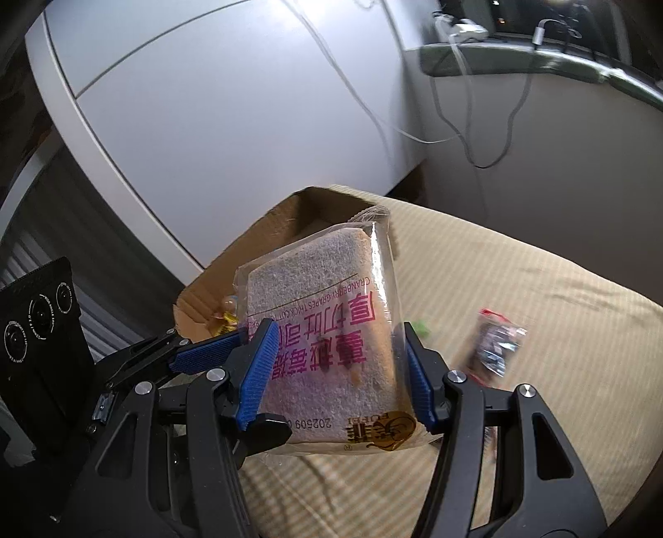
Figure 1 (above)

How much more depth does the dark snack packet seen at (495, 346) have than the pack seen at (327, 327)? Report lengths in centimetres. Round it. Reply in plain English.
The dark snack packet seen at (495, 346) is more remote from the camera than the pack seen at (327, 327) by 4 cm.
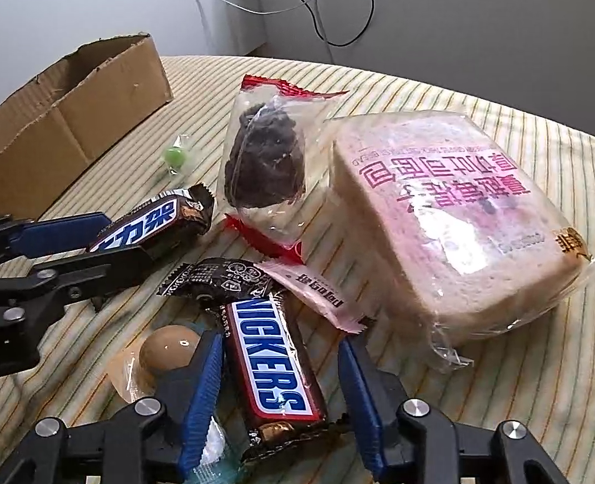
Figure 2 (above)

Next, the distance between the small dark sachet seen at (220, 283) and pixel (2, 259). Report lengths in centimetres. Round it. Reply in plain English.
Measured point to point, the small dark sachet seen at (220, 283) and pixel (2, 259) are 12 cm apart.
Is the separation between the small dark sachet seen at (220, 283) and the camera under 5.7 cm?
No
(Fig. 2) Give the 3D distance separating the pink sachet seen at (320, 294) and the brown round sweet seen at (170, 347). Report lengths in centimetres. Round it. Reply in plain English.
Between the pink sachet seen at (320, 294) and the brown round sweet seen at (170, 347), the distance is 6 cm.
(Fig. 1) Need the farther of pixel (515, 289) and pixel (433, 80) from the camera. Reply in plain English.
From the camera's viewpoint, the farther of pixel (515, 289) and pixel (433, 80) is pixel (433, 80).
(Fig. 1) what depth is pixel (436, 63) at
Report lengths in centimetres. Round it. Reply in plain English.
Pixel (436, 63) lies at roughly 40 cm from the camera.
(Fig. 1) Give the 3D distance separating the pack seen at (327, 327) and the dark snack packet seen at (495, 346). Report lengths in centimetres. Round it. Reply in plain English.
The real-world distance between the pack seen at (327, 327) and the dark snack packet seen at (495, 346) is approximately 13 cm.
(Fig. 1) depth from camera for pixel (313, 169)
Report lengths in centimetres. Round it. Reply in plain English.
Pixel (313, 169) sits 45 cm from the camera.
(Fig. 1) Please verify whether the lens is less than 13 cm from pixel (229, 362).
Yes
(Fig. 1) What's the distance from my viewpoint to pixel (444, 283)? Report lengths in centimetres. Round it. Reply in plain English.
The camera is separated from pixel (444, 283) by 25 cm.
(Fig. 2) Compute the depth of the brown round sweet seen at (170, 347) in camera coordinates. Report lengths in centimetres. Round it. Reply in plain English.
From the lens, the brown round sweet seen at (170, 347) is about 11 cm away.
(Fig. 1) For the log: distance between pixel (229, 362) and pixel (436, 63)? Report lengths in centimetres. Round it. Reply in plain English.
distance from pixel (229, 362) to pixel (436, 63) is roughly 62 cm
